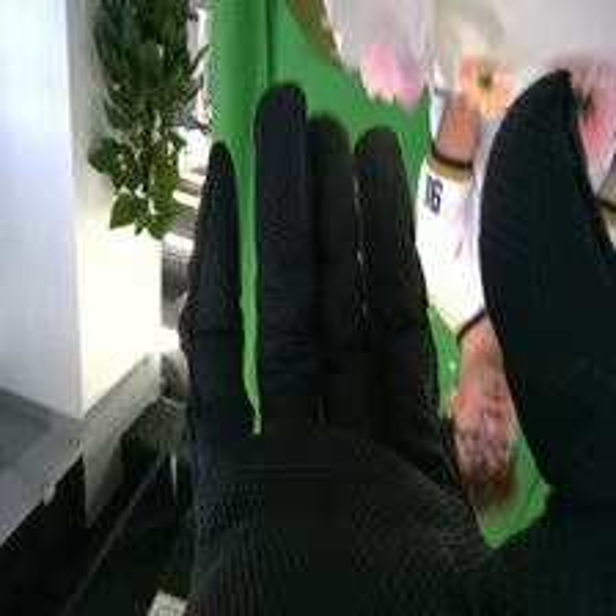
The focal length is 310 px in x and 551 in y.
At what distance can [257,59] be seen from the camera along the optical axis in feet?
4.17

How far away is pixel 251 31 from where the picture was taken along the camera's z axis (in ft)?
4.08
